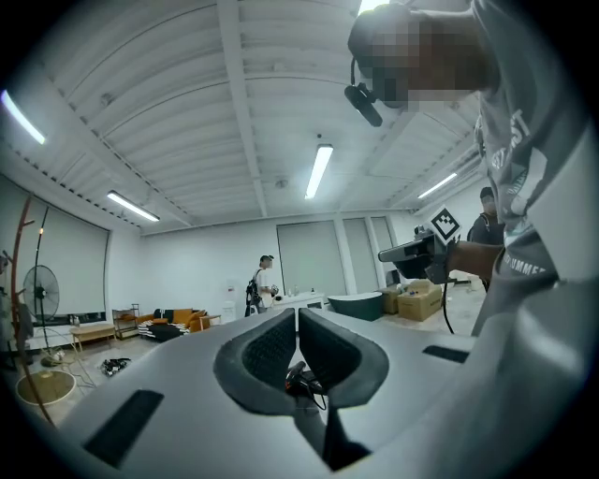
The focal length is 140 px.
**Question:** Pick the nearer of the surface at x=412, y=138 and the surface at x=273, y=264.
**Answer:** The surface at x=412, y=138.

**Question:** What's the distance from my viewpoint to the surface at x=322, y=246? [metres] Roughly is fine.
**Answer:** 3.6 metres.

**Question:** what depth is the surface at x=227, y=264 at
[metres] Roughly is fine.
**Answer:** 3.0 metres.

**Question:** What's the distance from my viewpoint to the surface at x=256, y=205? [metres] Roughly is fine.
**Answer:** 3.1 metres.

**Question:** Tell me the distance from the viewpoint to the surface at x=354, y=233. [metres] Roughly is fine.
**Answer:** 3.8 metres.

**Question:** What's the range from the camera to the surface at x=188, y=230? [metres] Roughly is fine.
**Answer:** 3.1 metres.

